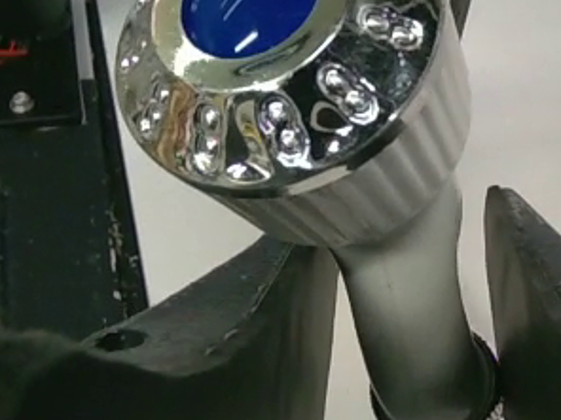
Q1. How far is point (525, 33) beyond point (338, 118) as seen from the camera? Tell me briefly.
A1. Looks like 55.9 centimeters.

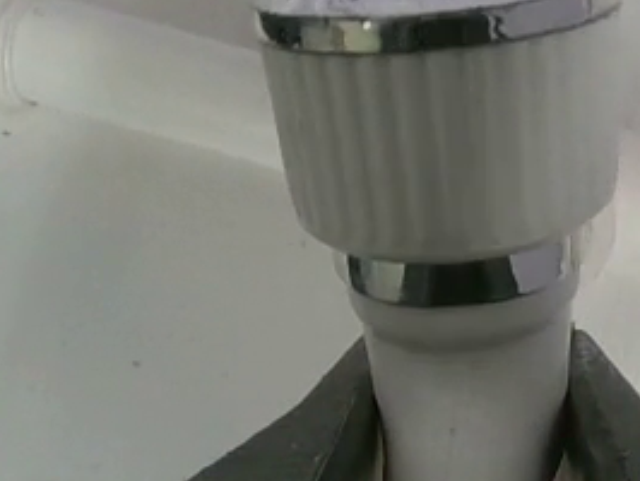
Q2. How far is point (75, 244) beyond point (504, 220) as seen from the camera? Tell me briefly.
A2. Looks like 15.1 centimeters.

